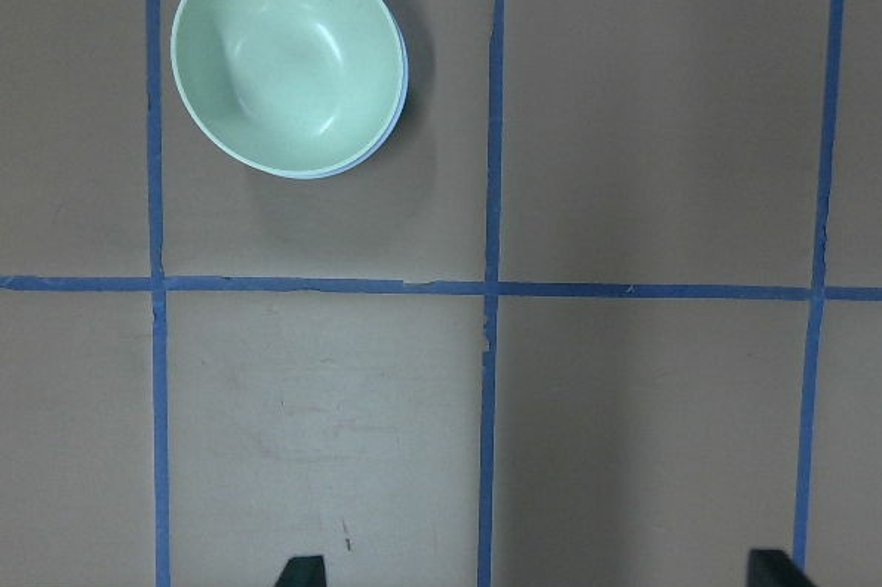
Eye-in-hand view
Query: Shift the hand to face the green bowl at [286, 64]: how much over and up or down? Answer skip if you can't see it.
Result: The horizontal and vertical correction to target the green bowl at [286, 64] is 148 mm left and 199 mm up.
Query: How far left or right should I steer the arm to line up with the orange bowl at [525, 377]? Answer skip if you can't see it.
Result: skip
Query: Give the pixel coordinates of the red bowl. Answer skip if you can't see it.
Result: skip
